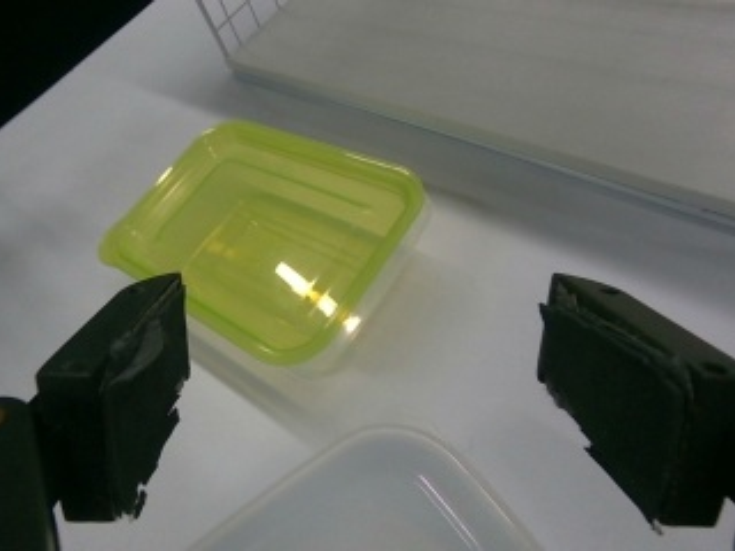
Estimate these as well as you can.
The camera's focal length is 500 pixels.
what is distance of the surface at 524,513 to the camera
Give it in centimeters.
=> 19.7
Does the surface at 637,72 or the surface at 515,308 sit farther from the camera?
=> surface at 637,72
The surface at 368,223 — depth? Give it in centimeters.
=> 28.5
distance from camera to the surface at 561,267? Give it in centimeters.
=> 24.8
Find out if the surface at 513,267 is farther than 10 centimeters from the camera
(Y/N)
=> Y.
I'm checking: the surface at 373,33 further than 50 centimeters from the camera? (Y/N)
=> N.
